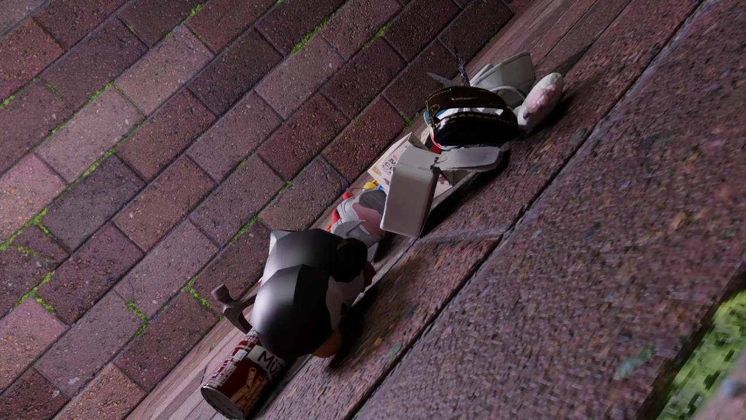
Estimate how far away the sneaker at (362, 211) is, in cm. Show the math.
Edge pixels: (368, 189), (368, 248)
True size across the view ≈ 9.8 cm
Apparent size = 248 - 189 = 59 px
Focal length ≈ 530 px
Distance from the camera = focal length * true size / apparent size = 530 * 9.8 / 59 = 88.0 cm
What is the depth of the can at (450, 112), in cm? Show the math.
Edge pixels: (424, 112), (482, 145)
True size across the view ≈ 12.1 cm
Apparent size = sqrt((482 - 424)^2 + (145 - 112)^2) = 67 px
Distance from the camera = focal length * true size / apparent size = 530 * 12.1 / 67 = 95.7 cm
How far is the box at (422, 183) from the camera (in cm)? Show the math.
Edge pixels: (397, 234), (496, 146)
True size across the view ≈ 17.3 cm
Apparent size = sqrt((496 - 397)^2 + (234 - 146)^2) = 132 px
Distance from the camera = focal length * true size / apparent size = 530 * 17.3 / 132 = 69.5 cm
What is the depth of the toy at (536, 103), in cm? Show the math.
Edge pixels: (562, 75), (519, 127)
True size across the view ≈ 8.2 cm
Apparent size = sqrt((562 - 519)^2 + (127 - 75)^2) = 67 px
Distance from the camera = focal length * true size / apparent size = 530 * 8.2 / 67 = 64.9 cm
